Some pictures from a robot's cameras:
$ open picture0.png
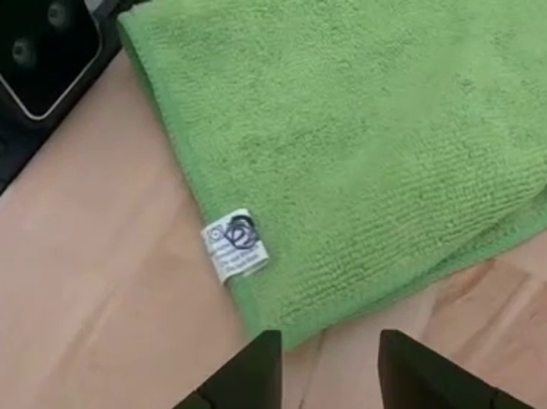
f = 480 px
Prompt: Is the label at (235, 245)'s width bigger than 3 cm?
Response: no

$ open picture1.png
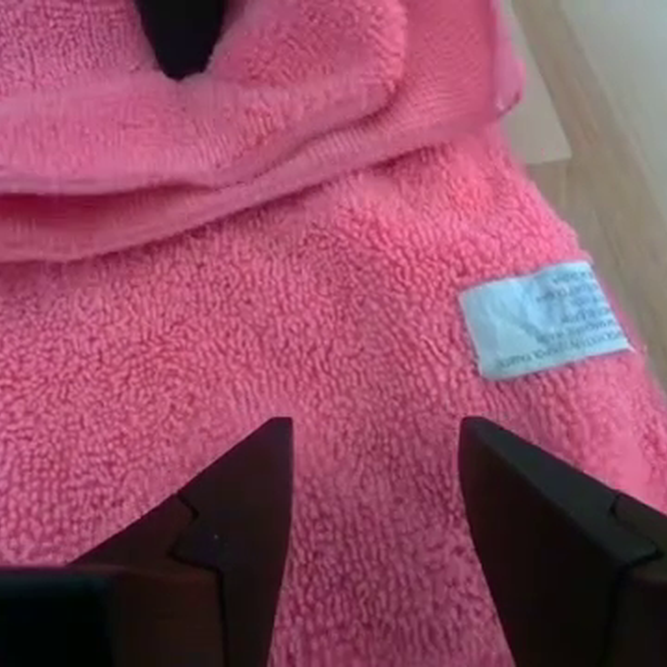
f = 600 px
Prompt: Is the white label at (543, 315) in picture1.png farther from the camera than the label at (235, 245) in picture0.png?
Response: no

